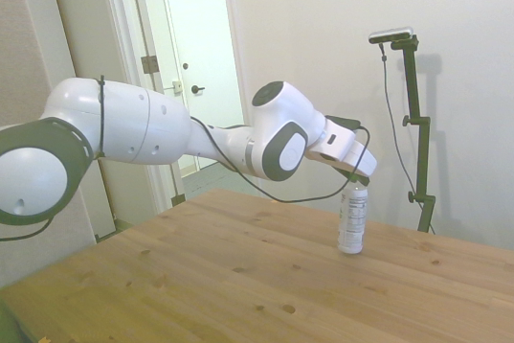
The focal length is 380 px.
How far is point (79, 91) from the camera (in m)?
0.46
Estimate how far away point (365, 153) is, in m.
0.72
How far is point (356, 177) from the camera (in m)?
0.83
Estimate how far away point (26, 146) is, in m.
0.38
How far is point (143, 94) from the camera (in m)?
0.51
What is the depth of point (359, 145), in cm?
72.0
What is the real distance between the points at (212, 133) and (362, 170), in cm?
29.3
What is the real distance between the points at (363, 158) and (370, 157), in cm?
1.9
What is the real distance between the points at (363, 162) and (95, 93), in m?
0.48
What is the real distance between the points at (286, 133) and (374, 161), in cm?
19.9
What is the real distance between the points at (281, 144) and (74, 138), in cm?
32.8
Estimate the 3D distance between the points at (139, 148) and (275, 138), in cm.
23.8
